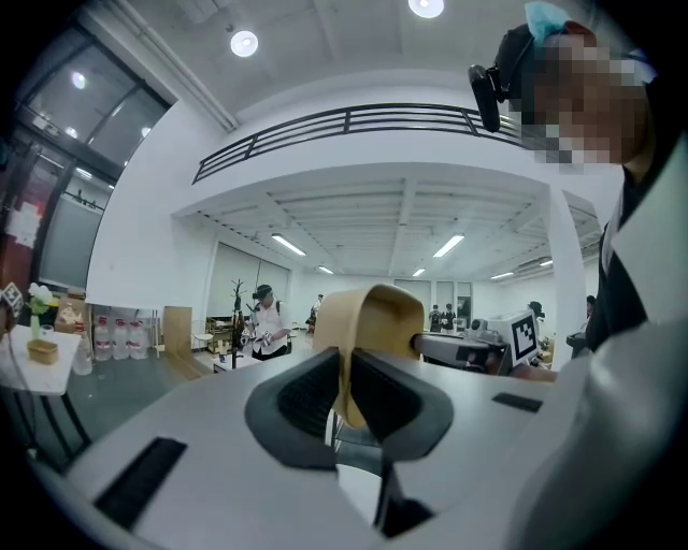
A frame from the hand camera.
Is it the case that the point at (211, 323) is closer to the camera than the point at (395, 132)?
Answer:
No
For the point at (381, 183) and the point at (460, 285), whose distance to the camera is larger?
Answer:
The point at (460, 285), I'd say.
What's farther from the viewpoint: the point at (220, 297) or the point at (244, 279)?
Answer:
The point at (244, 279), I'd say.
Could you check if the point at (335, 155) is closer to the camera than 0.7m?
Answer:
No
